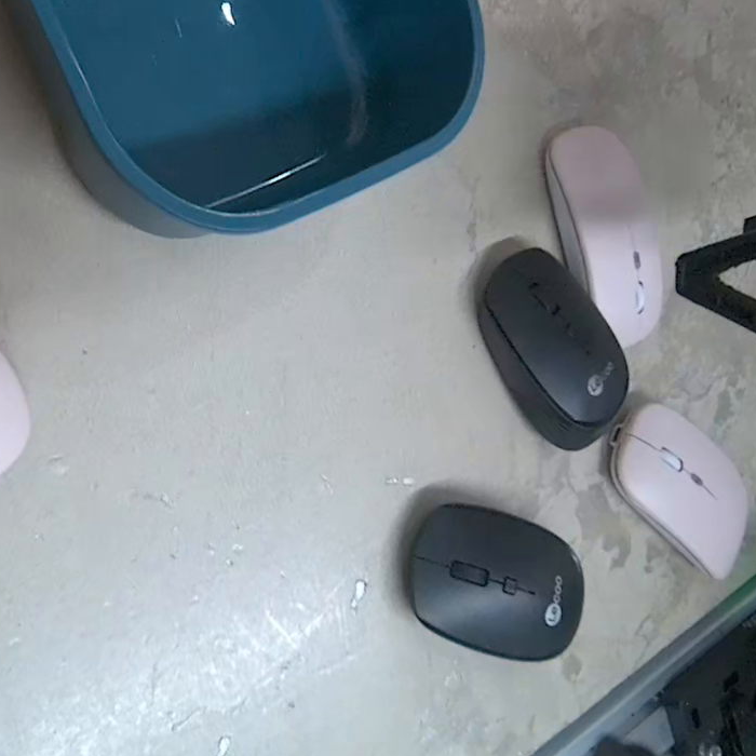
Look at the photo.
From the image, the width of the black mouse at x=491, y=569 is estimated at 2 inches.
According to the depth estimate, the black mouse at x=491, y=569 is 13 inches from the camera.
